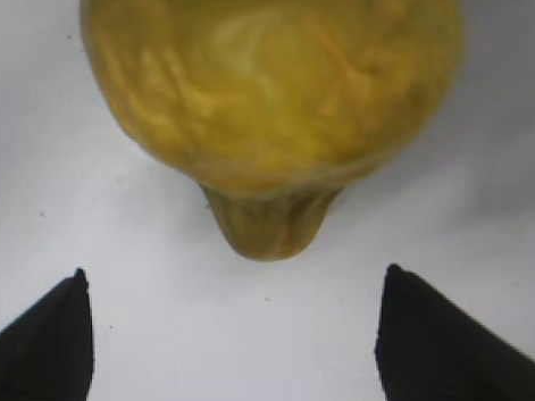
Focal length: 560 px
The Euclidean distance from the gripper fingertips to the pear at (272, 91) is 2.0 inches.
